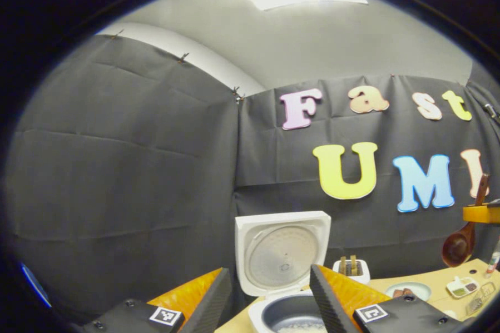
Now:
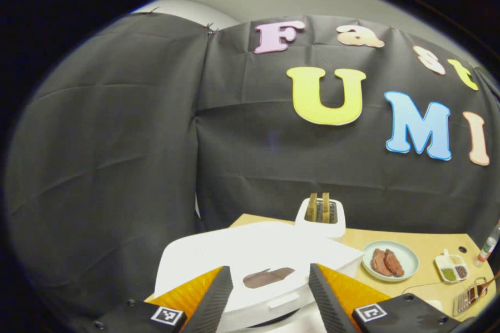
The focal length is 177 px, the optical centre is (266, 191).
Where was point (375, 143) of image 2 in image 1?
[389, 207]
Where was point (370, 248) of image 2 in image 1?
[390, 290]
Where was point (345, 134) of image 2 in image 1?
[363, 203]
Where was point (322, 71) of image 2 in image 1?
[342, 149]
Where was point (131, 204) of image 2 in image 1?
[178, 265]
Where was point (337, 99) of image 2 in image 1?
[355, 174]
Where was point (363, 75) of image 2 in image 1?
[375, 146]
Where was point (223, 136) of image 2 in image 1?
[261, 210]
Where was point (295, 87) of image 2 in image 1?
[321, 166]
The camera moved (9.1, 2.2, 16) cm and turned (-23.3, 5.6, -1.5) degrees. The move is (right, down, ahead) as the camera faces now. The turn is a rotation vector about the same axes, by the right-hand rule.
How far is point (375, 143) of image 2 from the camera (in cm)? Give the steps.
Match in image 1: (389, 207)
Lens distortion: too large to triangulate
Estimated depth ≈ 60.0 cm
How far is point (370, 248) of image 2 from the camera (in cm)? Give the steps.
Match in image 1: (390, 290)
Lens distortion: too large to triangulate
Estimated depth ≈ 52.2 cm
